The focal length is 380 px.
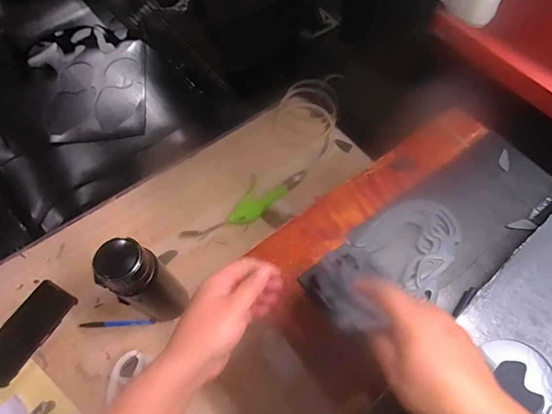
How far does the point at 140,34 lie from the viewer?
1244 mm

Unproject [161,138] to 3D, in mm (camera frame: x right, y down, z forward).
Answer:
(-311, -186, 1062)

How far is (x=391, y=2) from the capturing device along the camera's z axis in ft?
2.287

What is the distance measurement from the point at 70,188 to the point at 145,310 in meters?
0.417

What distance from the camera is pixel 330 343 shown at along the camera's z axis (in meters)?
0.400

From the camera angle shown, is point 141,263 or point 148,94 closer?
point 141,263

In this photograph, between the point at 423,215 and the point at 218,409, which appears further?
the point at 218,409

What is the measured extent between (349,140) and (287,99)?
7.54 inches

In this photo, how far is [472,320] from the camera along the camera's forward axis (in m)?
0.365

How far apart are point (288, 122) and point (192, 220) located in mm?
314

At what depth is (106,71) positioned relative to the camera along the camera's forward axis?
1168 millimetres

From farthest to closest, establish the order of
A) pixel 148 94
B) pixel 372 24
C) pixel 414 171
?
1. pixel 148 94
2. pixel 372 24
3. pixel 414 171

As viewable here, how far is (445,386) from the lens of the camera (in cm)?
25.0

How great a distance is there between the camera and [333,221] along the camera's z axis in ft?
1.570

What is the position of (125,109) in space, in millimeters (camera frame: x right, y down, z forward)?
(-413, -269, 1083)

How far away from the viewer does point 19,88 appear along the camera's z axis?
112.1 centimetres

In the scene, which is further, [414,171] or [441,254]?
[414,171]

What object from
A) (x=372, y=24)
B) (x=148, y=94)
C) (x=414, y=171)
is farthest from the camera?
(x=148, y=94)

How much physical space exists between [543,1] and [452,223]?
1.050ft

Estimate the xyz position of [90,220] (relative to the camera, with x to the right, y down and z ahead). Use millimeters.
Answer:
(-370, 27, 790)

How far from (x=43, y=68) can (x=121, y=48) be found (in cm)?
22.5

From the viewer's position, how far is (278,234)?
477mm

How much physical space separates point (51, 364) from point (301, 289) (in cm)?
49.8
